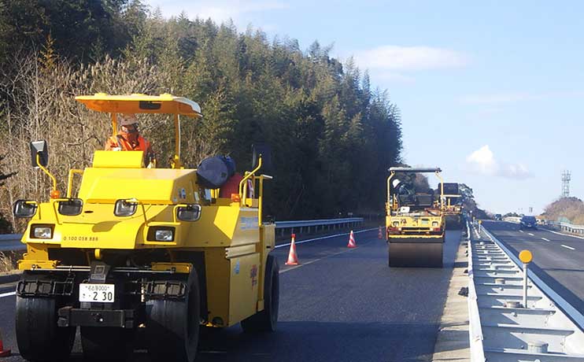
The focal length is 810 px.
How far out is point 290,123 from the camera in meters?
61.2

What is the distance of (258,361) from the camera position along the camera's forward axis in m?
7.87

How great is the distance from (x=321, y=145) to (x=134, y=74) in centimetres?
3657

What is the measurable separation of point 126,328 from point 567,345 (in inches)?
165

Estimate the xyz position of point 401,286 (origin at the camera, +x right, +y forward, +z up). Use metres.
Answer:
(2.14, 15.84, -2.08)

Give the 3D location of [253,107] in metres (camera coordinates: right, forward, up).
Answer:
(-2.61, 54.12, 4.93)

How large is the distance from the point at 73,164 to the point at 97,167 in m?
16.5

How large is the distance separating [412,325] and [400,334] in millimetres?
804

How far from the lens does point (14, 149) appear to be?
25.4m

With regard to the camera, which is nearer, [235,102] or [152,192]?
[152,192]

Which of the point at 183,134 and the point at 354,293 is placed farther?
the point at 183,134

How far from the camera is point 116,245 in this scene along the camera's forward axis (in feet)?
21.2

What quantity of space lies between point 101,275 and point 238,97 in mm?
45988

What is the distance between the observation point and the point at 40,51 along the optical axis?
38406 mm

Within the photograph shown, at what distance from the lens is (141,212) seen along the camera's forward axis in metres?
6.82

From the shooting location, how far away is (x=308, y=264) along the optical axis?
21.3 m

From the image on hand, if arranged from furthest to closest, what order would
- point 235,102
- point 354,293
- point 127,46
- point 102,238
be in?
1. point 235,102
2. point 127,46
3. point 354,293
4. point 102,238

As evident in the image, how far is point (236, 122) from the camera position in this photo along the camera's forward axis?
44031mm

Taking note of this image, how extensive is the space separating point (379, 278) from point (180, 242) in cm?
1122

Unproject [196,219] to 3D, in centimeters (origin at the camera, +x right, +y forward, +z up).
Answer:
(-81, 685, -32)

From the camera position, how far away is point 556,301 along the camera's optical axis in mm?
12867

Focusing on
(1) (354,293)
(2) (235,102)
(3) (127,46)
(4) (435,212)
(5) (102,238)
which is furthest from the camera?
(2) (235,102)
